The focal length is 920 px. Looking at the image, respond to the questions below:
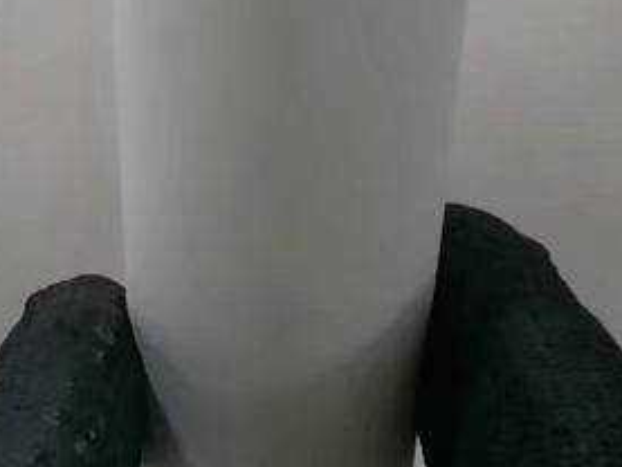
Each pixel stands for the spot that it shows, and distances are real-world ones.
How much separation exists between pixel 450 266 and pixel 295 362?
1.8 centimetres

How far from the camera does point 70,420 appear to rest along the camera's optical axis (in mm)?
66

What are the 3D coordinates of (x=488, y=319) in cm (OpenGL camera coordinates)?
(1.4, -0.7, -7.8)

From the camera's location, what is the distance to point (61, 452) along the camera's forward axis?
6.2 centimetres

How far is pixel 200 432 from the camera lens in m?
0.08

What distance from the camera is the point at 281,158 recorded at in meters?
0.07

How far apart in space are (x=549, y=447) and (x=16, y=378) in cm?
4.0

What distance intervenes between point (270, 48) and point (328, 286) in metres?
0.02

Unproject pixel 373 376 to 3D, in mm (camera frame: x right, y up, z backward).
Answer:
(5, -13, -82)

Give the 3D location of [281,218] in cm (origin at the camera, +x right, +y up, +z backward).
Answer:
(-0.2, 0.1, -7.2)

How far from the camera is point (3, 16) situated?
1.399 ft

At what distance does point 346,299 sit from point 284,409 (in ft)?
0.04

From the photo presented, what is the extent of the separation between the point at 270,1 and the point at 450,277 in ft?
0.11

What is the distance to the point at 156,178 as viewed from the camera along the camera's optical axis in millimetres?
75

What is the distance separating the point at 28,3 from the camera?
1.387ft

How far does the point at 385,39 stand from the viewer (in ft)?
0.23

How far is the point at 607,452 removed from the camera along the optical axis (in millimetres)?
62

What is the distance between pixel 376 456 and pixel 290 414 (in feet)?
0.04
